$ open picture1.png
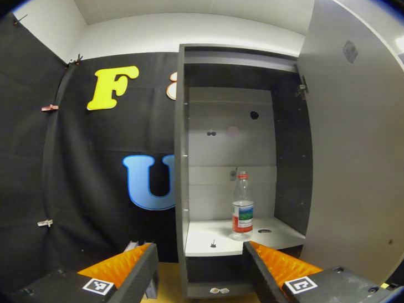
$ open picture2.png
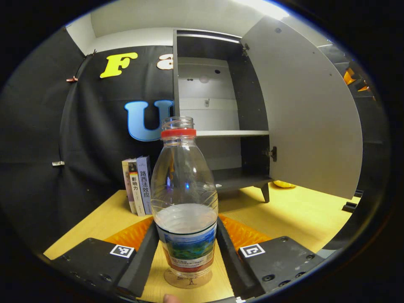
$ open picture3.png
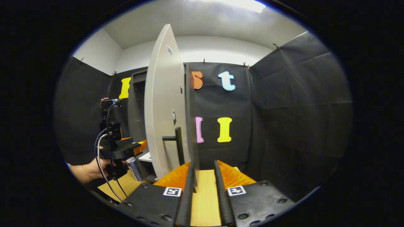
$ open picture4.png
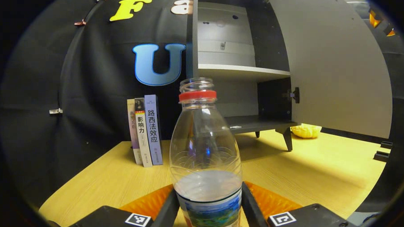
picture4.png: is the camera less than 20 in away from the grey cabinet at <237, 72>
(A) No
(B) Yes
(B) Yes
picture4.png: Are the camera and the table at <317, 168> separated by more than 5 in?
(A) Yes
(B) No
(A) Yes
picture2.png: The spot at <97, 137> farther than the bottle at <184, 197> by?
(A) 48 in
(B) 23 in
(B) 23 in
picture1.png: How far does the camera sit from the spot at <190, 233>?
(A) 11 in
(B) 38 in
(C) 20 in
(C) 20 in
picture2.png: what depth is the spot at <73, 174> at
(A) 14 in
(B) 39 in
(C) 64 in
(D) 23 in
(D) 23 in
